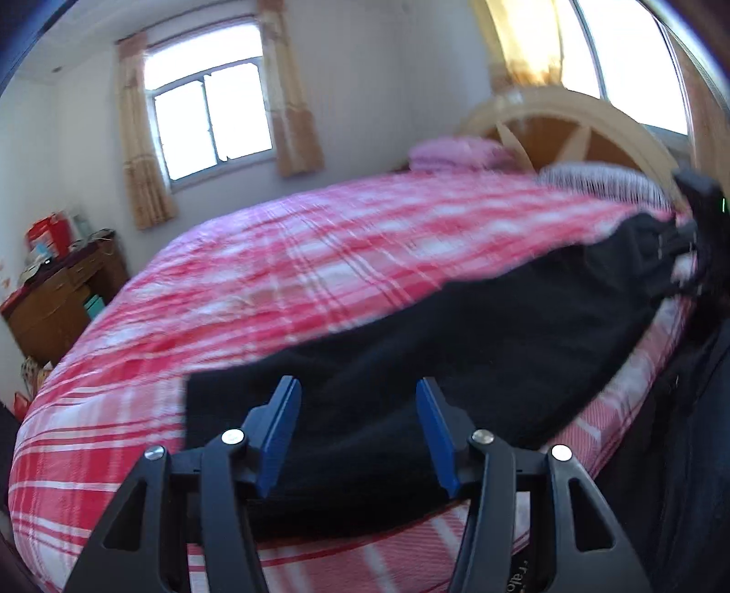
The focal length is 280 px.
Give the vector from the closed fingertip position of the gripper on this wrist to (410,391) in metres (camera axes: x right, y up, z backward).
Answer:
(0.034, -0.015, -0.036)

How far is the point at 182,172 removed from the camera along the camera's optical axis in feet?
5.89

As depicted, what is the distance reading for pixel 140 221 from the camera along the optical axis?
1.65 meters

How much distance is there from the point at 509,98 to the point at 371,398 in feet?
5.85

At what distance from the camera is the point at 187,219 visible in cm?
190.9

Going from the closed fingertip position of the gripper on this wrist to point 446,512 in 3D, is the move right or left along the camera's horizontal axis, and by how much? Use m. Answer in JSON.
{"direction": "right", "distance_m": 0.045}

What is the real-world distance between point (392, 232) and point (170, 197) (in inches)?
83.96

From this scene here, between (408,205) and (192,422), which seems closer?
(192,422)

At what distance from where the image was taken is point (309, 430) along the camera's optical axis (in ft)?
0.49

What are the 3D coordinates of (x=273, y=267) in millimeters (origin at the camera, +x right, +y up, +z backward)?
(-133, 71, -430)

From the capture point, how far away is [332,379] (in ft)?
0.60

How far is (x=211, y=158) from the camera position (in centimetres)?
184.1

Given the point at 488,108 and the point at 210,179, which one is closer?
the point at 488,108

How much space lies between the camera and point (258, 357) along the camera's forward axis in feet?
0.76

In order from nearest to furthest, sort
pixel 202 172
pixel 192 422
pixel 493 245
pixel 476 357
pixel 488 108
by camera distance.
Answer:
pixel 192 422 → pixel 476 357 → pixel 493 245 → pixel 488 108 → pixel 202 172

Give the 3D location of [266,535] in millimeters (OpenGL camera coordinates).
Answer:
(-45, -113, -101)

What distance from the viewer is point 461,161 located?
47.56 inches

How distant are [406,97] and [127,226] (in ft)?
8.99

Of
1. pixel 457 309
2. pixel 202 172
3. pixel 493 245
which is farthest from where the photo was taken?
pixel 202 172

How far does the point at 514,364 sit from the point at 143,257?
8.571ft

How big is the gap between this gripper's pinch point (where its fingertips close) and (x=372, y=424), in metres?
0.04

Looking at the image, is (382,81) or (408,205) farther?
(382,81)

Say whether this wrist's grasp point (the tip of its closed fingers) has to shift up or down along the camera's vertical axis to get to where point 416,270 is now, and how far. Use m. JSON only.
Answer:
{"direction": "up", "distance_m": 0.086}

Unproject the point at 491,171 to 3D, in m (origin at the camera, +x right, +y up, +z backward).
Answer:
(0.681, 0.707, -1.162)

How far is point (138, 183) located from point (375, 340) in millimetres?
2391

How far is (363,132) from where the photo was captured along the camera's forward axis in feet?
6.79

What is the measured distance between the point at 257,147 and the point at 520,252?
230.3cm
